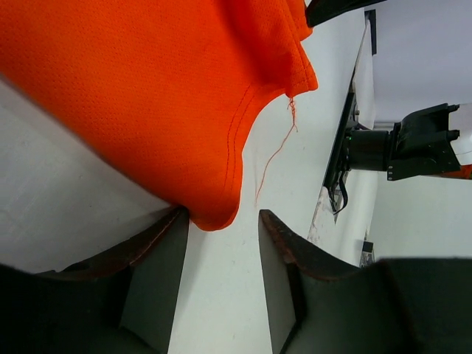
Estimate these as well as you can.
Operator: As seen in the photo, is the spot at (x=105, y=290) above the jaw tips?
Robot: no
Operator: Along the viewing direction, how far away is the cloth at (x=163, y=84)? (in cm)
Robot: 12.0
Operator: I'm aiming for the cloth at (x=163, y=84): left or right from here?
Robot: left
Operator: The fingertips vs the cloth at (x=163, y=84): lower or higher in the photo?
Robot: lower
